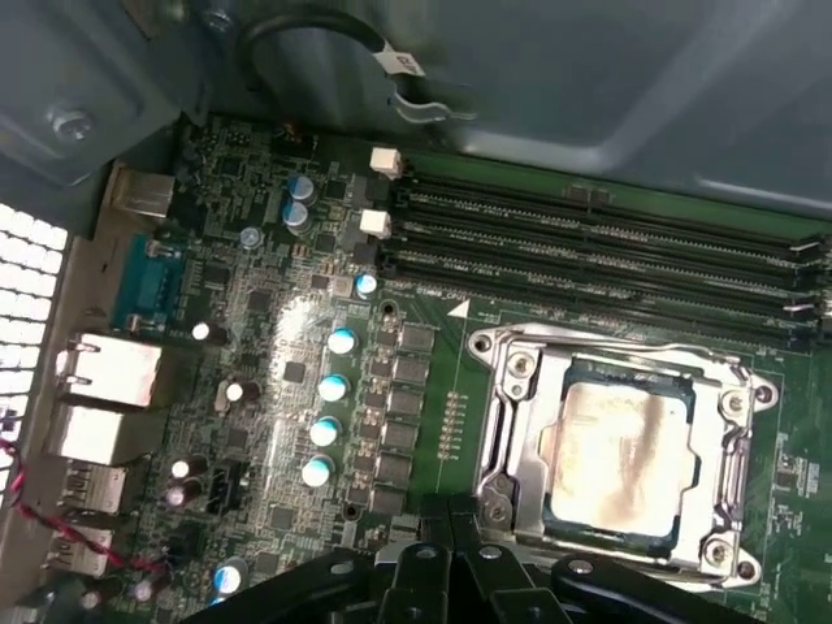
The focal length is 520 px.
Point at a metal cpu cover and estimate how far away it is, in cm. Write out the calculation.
Location: (616, 441)
Endpoints: (482, 439), (745, 474)
Size in pixels = sqrt((745 - 482)^2 + (474 - 439)^2) = 265 px
True size: about 8.4 cm
Distance = focal length * true size / size in pixels = 520 * 8.4 / 265 = 16.5 cm
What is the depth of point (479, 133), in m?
0.171
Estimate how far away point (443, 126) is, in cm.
16.8
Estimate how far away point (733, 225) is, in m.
0.173
